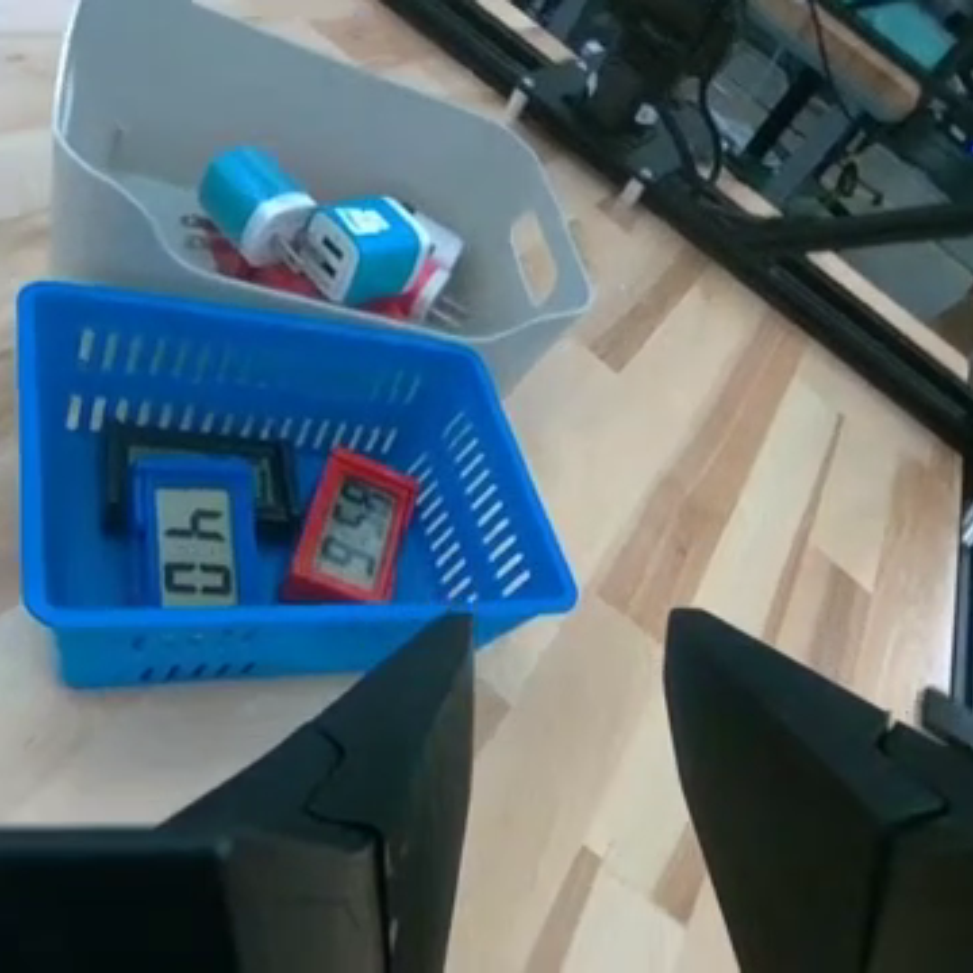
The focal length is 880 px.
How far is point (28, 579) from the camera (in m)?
0.192
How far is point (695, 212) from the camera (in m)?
0.639
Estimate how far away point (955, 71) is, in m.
1.732
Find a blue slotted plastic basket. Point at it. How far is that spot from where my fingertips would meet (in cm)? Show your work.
Where the fingertips would meet: pixel (581, 647), depth ≈ 11.0 cm
Blue slotted plastic basket: pixel (144, 360), depth ≈ 27.5 cm
Forward = object depth - fingertip depth = 27.5 - 11.0 = 16.5 cm
Right of the fingertips ≈ -12.2 cm
Down from the fingertips ≈ -6.1 cm
Total distance = √(forward² + right² + down²) = √(16.5² + (-12.2)² + (-6.1)²) = 21.4 cm
